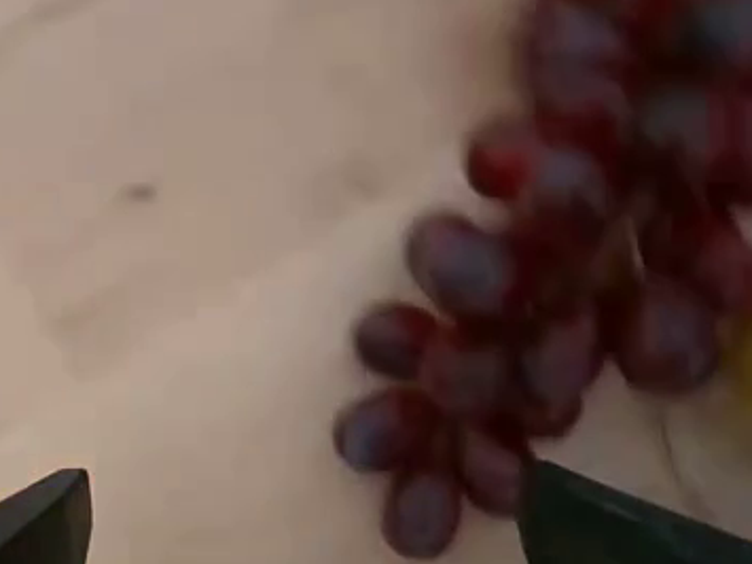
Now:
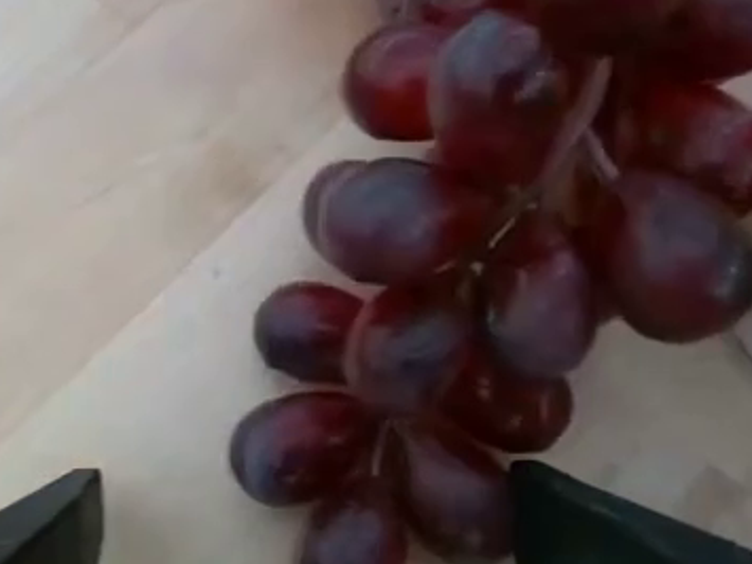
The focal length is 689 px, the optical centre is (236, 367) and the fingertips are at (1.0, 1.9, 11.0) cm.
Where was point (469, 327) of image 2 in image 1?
[508, 358]
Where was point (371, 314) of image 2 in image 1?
[445, 336]
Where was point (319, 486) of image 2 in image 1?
[399, 459]
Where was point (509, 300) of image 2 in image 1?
[544, 344]
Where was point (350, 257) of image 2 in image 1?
[439, 294]
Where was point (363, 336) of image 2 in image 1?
[436, 352]
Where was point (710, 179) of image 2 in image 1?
[708, 287]
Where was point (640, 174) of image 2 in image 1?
[659, 277]
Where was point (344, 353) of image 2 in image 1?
[421, 361]
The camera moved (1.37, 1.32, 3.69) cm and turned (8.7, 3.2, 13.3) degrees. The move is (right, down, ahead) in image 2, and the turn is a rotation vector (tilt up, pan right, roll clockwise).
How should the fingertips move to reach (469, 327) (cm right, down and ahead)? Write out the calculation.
In image 1: (508, 358)
Lens distortion: small
Without the rotation = (508, 358) rotated by (-8.7, -3.2, -13.3) degrees = (468, 404)
Disparity in y = 404 - 327 = 77 px
Pixels from centre = 404 - 367 = 37 px
Depth = (focal length × move down - pixels from centre × move ahead) / disparity = (689 × 1.32 - 37 × 3.69) / 77 = (909.48 - 136.53) / 77 = 772.95 / 77 = 10.0 cm
Right of the camera = (x - centre x) × depth / focal length = (469 - 236) × 10.0 / 689 = 3.4 cm
Down from the camera = (y - centre y) × depth / focal length = (327 - 367) × 10.0 / 689 = -0.6 cm
From the fingertips = (right, down, depth) - fingertips = (3.4, -0.6, 10.0) - (1.0, 1.9, 11.0) = (2.4, -2.5, -1.0) cm
Would the fingertips close on that exact spot? no
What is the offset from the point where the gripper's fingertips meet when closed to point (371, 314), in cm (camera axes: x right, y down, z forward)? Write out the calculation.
In image 1: (445, 336)
Lens distortion: small
Without the rotation = (445, 336) rotated by (-8.7, -3.2, -13.3) degrees = (403, 397)
Disparity in y = 397 - 314 = 83 px
Pixels from centre = 397 - 367 = 30 px
Depth = (focal length × move down - pixels from centre × move ahead) / disparity = (689 × 1.32 - 30 × 3.69) / 83 = (909.48 - 110.7) / 83 = 798.78 / 83 = 9.6 cm
Right of the camera = (x - centre x) × depth / focal length = (371 - 236) × 9.6 / 689 = 1.9 cm
Down from the camera = (y - centre y) × depth / focal length = (314 - 367) × 9.6 / 689 = -0.7 cm
From the fingertips = (right, down, depth) - fingertips = (1.9, -0.7, 9.6) - (1.0, 1.9, 11.0) = (0.9, -2.6, -1.4) cm
Would the fingertips close on that exact spot? no
